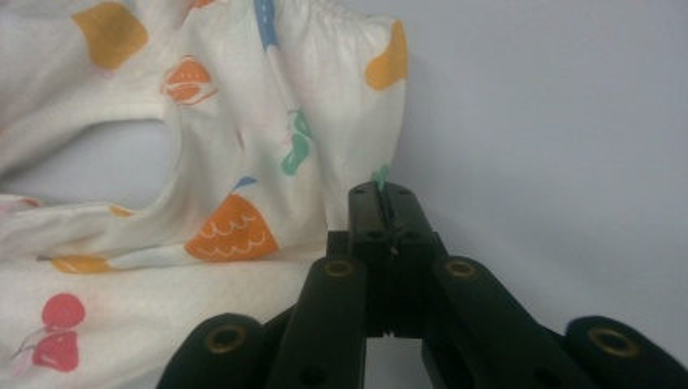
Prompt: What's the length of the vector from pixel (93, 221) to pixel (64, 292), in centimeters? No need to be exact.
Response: Going straight from pixel (93, 221) to pixel (64, 292) covers 2 cm.

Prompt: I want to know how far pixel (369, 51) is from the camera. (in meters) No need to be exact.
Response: The distance between the lens and pixel (369, 51) is 0.14 m.

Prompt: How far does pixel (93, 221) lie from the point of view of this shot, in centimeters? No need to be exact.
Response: Relative to the camera, pixel (93, 221) sits at a depth of 12 cm.

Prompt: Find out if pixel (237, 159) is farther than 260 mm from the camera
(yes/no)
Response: No

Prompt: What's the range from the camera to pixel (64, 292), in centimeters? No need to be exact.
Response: Pixel (64, 292) appears at a camera distance of 11 cm.

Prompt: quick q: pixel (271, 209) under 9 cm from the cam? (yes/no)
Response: No

